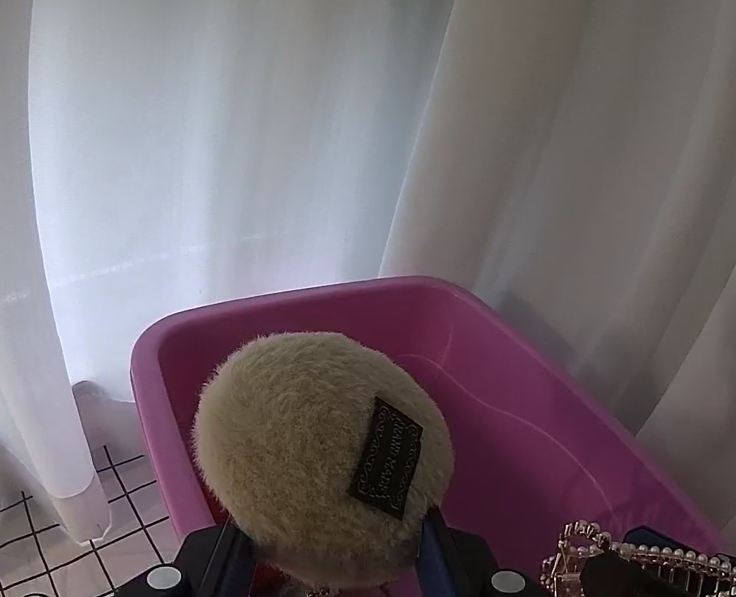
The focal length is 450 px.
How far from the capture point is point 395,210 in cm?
35.1

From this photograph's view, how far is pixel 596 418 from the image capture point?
0.857 ft

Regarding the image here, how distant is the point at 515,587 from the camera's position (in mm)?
67

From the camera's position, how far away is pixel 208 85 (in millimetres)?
235

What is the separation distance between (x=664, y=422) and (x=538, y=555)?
141 millimetres

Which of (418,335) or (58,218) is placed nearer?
(58,218)

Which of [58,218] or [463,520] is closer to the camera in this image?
[58,218]

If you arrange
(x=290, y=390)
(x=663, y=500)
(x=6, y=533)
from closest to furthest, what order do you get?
(x=290, y=390) → (x=663, y=500) → (x=6, y=533)

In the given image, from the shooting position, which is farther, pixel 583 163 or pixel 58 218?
pixel 583 163

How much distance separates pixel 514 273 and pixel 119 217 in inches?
13.21

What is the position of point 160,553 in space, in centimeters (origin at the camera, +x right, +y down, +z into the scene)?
(-16.2, 19.3, 28.3)

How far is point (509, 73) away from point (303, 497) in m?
0.31

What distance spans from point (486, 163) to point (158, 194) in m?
0.23

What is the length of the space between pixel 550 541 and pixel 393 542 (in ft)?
0.88

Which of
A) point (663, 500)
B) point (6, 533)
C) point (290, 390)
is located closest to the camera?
point (290, 390)

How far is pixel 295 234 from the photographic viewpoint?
0.31 m

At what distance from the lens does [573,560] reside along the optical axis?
13.6cm

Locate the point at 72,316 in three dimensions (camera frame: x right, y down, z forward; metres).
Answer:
(-0.196, 0.004, 0.257)

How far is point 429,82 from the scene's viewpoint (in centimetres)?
31.4

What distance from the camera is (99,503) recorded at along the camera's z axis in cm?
26.6

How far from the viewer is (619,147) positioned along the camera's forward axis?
1.009ft

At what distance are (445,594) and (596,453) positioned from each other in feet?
0.79

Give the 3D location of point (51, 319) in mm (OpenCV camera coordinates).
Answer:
(-166, 4, 198)
